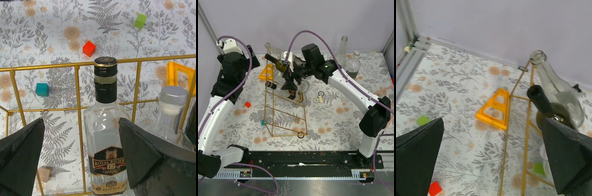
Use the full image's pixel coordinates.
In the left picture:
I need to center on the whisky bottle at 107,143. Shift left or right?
right

